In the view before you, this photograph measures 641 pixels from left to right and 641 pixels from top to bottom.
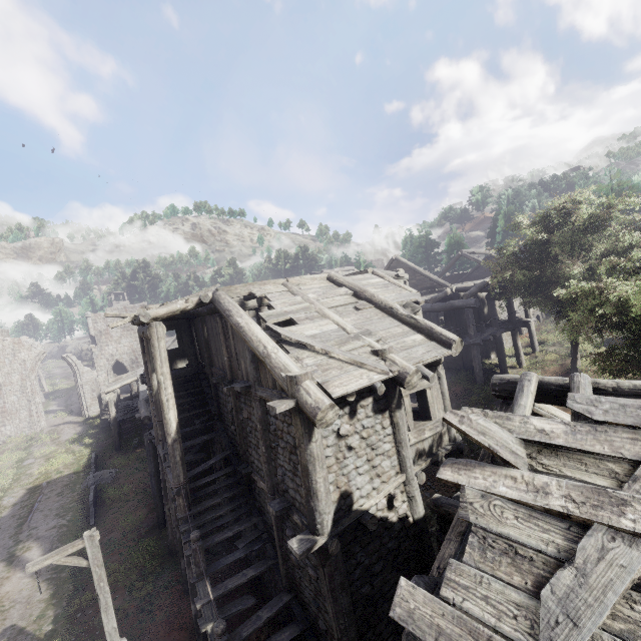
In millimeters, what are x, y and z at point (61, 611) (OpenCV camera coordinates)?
(-9807, 11021, 12141)

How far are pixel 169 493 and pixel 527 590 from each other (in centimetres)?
1229

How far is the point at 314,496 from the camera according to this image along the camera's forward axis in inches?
264

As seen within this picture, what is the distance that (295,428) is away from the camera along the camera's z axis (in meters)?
6.88

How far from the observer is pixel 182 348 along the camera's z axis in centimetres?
1645

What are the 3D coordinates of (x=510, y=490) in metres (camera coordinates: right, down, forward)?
(2.16, 1.93, 3.65)

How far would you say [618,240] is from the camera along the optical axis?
45.6 feet

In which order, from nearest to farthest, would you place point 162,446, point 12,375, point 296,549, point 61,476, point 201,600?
point 296,549 < point 201,600 < point 162,446 < point 61,476 < point 12,375

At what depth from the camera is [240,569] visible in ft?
41.2

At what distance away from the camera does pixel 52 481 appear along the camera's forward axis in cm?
2184

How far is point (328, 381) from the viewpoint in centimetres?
714

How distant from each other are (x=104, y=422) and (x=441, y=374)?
3269cm

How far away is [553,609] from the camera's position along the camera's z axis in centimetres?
275

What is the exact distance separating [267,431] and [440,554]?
5.44 metres

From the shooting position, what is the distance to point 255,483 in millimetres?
10320

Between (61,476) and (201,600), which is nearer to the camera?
(201,600)

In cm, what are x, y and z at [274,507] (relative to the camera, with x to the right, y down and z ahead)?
(-113, 463, 794)

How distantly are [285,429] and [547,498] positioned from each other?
5484 mm

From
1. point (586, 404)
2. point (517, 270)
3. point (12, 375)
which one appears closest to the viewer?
point (586, 404)

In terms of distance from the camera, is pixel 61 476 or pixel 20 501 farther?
pixel 61 476

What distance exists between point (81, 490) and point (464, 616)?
25366 mm

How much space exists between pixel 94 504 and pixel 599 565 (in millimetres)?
23214
